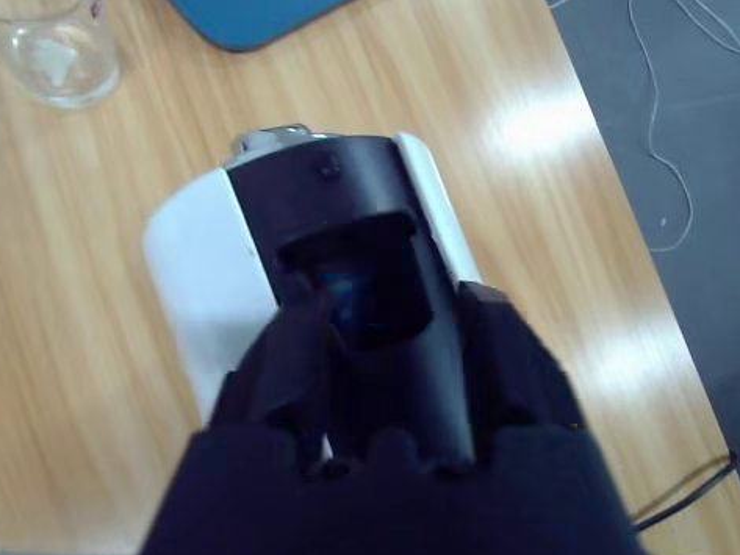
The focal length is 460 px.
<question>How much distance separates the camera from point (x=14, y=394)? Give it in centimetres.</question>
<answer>27.5</answer>
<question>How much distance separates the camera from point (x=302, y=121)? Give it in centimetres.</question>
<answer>37.7</answer>
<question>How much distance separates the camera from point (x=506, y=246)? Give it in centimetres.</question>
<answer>40.5</answer>
